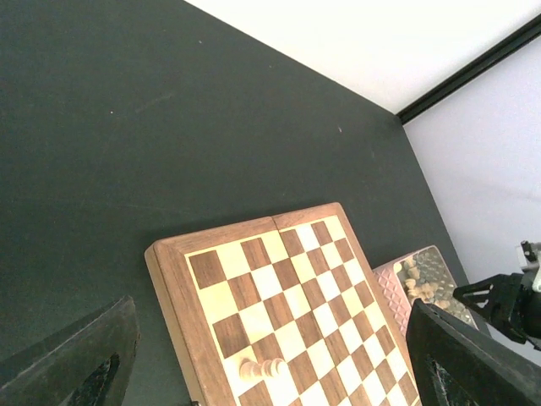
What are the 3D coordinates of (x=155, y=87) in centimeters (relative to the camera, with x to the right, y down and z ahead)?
(-13.8, -13.9, 39.0)

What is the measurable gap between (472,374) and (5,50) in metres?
0.402

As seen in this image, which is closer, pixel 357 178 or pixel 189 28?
pixel 189 28

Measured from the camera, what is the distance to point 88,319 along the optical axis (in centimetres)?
7.7

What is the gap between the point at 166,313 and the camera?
27.8 centimetres

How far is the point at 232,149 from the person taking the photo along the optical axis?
42.7cm

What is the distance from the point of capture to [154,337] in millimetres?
270

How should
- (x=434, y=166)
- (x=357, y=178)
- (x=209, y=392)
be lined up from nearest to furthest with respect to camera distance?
(x=209, y=392), (x=357, y=178), (x=434, y=166)

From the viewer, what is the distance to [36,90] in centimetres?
29.8

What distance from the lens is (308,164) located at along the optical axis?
0.522 m

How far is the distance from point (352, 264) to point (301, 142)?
213 mm

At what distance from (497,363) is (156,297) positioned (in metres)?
0.271

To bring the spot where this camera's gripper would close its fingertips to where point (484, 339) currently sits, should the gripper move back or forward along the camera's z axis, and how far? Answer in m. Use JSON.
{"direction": "back", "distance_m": 0.028}

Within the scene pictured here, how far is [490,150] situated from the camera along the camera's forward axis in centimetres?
76.5

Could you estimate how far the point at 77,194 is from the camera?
28.1 centimetres

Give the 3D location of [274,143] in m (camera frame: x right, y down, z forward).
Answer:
(0.004, -0.091, 0.490)

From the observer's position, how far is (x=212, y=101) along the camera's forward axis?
44.4cm

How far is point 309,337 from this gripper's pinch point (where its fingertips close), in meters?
0.267

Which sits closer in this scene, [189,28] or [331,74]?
[189,28]

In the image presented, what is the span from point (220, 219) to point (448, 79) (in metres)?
0.761

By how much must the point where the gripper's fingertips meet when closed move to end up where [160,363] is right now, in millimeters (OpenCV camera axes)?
(-90, 94, 168)

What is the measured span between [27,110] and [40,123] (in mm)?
15

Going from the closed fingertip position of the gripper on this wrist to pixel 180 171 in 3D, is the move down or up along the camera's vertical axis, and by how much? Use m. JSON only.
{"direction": "up", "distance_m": 0.070}

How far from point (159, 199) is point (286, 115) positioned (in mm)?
292

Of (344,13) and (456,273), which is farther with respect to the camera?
(456,273)

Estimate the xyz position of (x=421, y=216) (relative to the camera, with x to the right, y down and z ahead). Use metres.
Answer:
(0.320, 0.025, 0.706)

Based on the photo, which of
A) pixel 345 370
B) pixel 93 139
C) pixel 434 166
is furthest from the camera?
pixel 434 166
